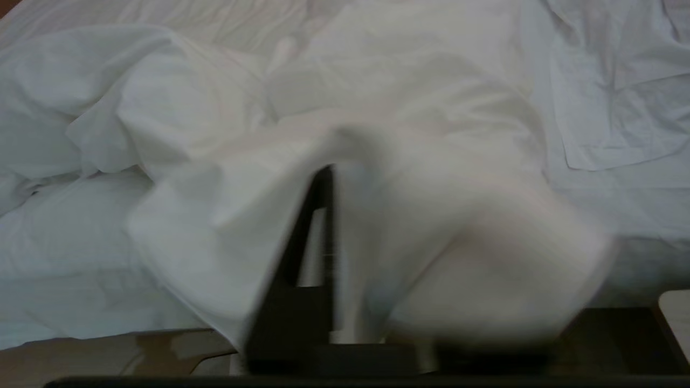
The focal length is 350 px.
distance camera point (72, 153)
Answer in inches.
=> 21 inches
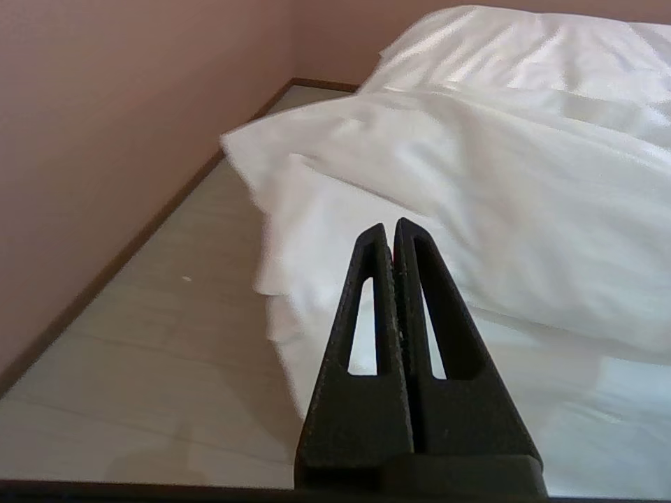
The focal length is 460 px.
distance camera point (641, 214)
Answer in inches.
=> 14 inches
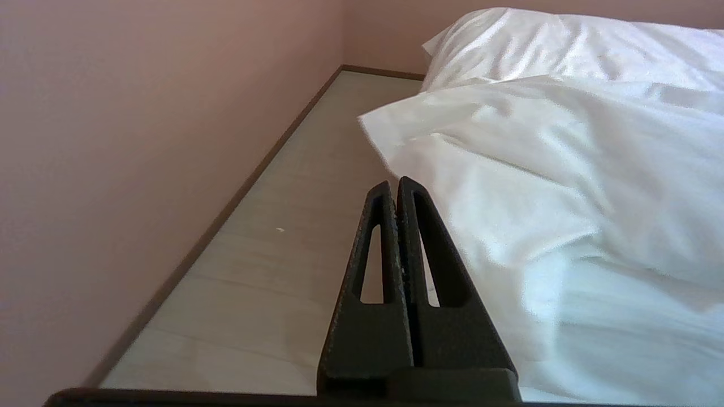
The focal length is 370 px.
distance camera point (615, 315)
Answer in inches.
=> 19 inches
